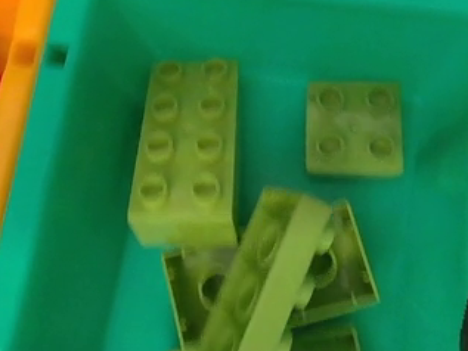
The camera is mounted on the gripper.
I'm curious how wide the lime green brick at (183, 173) is. I need it in centimeters. Leave out the unit.
Answer: 3.1
Estimate the physical length of the lime green brick at (183, 173) from the picture. I need it in centimeters. Leave out the unit.
Answer: 6.1
What's the z-distance of the lime green brick at (183, 173) from the camera, in centimeters? Leave out the unit.
Answer: 18.1
